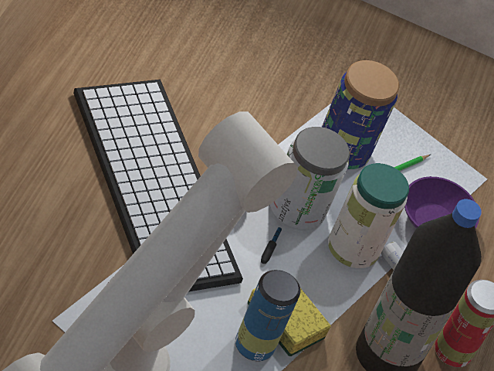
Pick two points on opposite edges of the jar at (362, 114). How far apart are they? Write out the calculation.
True size ≈ 8.1 cm
Edge pixels: (332, 101), (385, 125)
Apparent size = √((385 - 332)² + (125 - 101)²) = 58 px
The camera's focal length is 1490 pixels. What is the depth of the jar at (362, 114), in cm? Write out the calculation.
Distance from the camera = focal length × true size / apparent size = 1490 × 8.1 / 58 = 208.1 cm
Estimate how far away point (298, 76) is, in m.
2.250
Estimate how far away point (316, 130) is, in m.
2.002
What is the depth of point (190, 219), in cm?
158.4
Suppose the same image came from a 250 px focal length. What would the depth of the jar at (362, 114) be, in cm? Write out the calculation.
Distance from the camera = focal length × true size / apparent size = 250 × 8.1 / 58 = 34.9 cm
